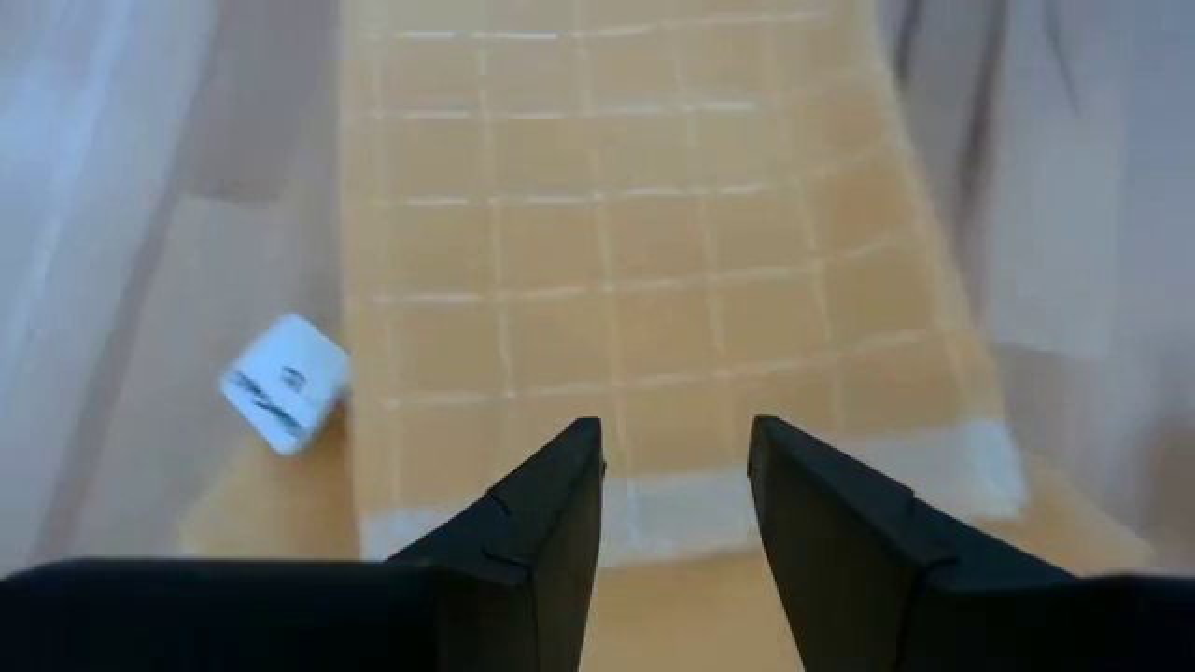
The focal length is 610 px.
How wide is the white label from the gripper's point of view in cm?

approx. 3.6 cm

Let me know the depth of the white label. In cm, please.

approx. 20.3 cm

